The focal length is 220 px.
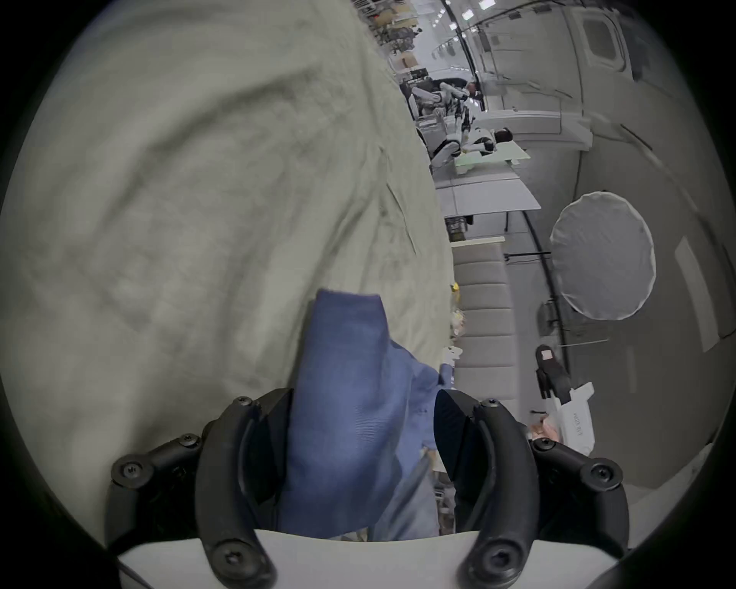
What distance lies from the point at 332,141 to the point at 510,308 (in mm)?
1211

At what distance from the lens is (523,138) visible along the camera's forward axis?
12.648 feet

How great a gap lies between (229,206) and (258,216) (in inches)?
0.63

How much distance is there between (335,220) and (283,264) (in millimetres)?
60

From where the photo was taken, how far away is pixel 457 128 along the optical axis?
2.121m

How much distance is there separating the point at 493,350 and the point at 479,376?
14.9 cm

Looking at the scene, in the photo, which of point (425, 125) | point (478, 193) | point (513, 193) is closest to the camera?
point (513, 193)

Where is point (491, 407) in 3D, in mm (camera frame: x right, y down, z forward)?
(50, 45, 72)

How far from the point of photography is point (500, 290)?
109.8cm

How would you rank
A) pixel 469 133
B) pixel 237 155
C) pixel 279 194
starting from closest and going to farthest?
pixel 237 155
pixel 279 194
pixel 469 133

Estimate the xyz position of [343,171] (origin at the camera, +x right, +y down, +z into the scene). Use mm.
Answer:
(-20, -99, 157)

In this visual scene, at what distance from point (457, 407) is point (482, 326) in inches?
44.33

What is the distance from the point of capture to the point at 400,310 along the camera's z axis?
0.889 feet

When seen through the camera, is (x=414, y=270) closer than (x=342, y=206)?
No

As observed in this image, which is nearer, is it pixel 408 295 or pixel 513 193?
pixel 408 295

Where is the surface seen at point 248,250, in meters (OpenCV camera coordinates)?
(-0.050, -0.019, 0.081)

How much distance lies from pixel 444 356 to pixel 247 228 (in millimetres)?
723

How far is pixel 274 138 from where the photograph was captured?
3.52 inches

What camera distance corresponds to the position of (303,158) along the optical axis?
0.112 meters

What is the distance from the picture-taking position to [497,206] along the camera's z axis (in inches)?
99.78

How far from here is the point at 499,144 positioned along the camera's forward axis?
3.104 meters

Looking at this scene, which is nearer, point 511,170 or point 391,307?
point 391,307

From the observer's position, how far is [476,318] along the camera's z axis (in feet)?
3.571
